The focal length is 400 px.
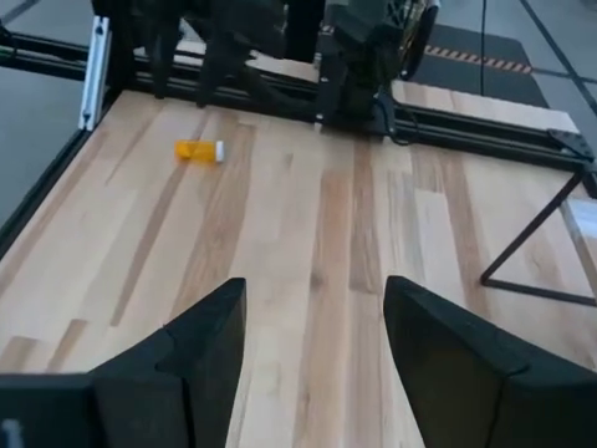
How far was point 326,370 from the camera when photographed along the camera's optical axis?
1.256ft

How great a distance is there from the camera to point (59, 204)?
0.453 meters

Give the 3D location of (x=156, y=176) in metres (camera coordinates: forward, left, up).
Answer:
(0.508, 0.183, 0.061)

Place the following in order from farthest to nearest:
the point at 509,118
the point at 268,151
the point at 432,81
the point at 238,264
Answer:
the point at 432,81 → the point at 509,118 → the point at 268,151 → the point at 238,264

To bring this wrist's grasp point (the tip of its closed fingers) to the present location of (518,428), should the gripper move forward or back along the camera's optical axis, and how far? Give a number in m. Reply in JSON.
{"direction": "back", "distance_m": 0.053}

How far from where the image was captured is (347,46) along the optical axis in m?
0.540

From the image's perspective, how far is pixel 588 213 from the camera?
0.359 meters

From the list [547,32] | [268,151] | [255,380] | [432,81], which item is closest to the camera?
[255,380]

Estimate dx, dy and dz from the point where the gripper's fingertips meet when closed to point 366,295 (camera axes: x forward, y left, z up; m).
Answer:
(0.334, -0.068, -0.059)

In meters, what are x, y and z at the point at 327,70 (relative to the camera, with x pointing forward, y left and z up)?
(0.670, -0.047, 0.254)

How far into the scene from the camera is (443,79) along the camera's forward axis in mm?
2478

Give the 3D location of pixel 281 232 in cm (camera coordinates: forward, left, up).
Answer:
(48.2, 2.1, -1.0)

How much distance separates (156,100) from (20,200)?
248mm

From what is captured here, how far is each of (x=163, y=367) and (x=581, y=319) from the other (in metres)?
0.542

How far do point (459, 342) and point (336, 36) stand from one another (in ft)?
1.780

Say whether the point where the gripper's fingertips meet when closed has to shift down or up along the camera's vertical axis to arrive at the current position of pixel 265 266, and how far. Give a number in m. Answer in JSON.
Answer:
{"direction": "down", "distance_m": 0.029}

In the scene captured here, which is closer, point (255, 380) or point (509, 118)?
point (255, 380)

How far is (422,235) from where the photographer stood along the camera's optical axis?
0.514 m

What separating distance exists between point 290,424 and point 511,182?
48.2 centimetres

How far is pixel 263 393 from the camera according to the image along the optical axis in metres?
0.359

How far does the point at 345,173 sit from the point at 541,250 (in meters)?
0.271

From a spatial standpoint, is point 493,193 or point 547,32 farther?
point 547,32

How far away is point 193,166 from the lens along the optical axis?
0.530 m

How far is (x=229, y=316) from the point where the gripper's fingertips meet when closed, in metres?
0.033

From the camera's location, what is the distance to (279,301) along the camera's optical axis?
0.422 metres

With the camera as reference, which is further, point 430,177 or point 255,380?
point 430,177

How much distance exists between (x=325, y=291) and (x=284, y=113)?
31.1 centimetres
